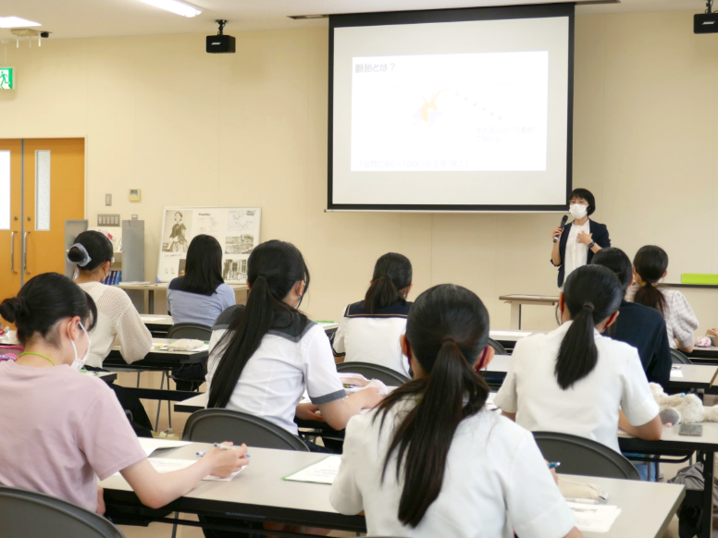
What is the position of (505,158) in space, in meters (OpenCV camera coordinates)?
(1.23, -0.93, 6.49)

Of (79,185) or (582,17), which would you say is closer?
(582,17)

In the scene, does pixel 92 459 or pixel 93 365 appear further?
pixel 93 365

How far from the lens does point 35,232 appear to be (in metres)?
8.16

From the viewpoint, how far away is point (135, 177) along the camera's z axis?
25.6 feet

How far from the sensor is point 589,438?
6.37 ft

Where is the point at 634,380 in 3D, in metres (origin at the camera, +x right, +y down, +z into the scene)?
(0.73, 0.30, 2.05)

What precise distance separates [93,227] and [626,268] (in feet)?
20.4

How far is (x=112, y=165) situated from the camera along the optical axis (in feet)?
25.8

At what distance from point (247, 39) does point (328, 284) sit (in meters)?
2.48

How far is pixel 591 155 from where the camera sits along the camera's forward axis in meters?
6.60

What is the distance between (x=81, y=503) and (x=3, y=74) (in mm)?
7588

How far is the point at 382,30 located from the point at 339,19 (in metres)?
0.40

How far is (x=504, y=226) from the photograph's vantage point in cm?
687

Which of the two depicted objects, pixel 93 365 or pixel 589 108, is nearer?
pixel 93 365

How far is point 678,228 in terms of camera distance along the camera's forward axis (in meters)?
6.42

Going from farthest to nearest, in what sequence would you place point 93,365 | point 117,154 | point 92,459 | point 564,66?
1. point 117,154
2. point 564,66
3. point 93,365
4. point 92,459

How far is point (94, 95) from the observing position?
309 inches

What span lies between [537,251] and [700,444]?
4799 mm

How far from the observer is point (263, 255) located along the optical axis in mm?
2315

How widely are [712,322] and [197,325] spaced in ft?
12.4

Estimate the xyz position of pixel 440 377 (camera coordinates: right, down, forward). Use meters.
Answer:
(0.13, 0.17, 1.23)

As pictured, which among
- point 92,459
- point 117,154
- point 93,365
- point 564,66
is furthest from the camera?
point 117,154
